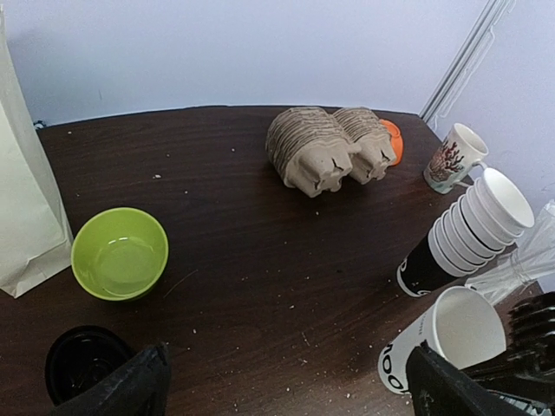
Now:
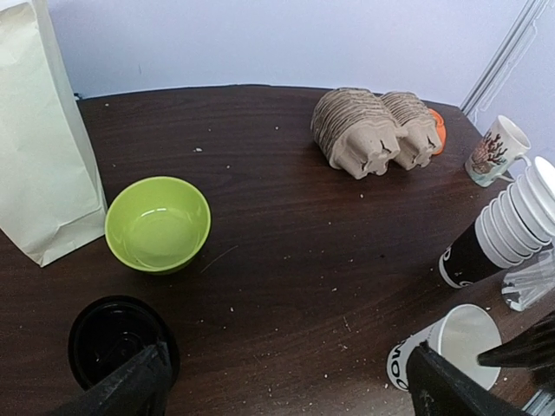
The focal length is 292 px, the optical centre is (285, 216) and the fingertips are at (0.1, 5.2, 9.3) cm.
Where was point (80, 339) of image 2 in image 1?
[55, 366]
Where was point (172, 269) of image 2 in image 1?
[135, 296]
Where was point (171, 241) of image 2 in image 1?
[133, 269]
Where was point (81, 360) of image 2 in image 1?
[57, 386]
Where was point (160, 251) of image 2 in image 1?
[124, 279]
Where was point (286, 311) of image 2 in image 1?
[246, 330]
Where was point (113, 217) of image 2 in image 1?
[78, 249]
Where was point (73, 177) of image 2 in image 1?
[37, 215]
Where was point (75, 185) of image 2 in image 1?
[41, 222]
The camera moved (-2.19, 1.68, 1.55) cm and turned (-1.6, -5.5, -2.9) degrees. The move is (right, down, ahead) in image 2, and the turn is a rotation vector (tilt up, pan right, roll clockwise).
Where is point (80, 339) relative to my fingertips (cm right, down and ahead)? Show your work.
In image 1: (55, 366)
Lens distortion: too large to triangulate
Estimated depth ≈ 17.6 cm
Right of the camera ≈ -16.2 cm
Down from the camera ≈ 9.7 cm
Offset = (right, down, depth) − fingertips = (-16.2, 9.7, 17.6) − (0.1, 5.2, 9.3) = (-16.3, 4.5, 8.3) cm
Would closing now pinch that exact spot? no
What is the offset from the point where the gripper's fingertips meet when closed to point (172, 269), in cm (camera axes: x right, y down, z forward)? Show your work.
In image 1: (135, 296)
Lens distortion: too large to triangulate
Estimated depth ≈ 25.9 cm
Right of the camera ≈ -10.8 cm
Down from the camera ≈ 5.0 cm
Offset = (right, down, depth) − fingertips = (-10.8, 5.0, 25.9) − (0.1, 5.2, 9.3) = (-10.9, -0.2, 16.6) cm
Would closing now pinch that exact spot? no
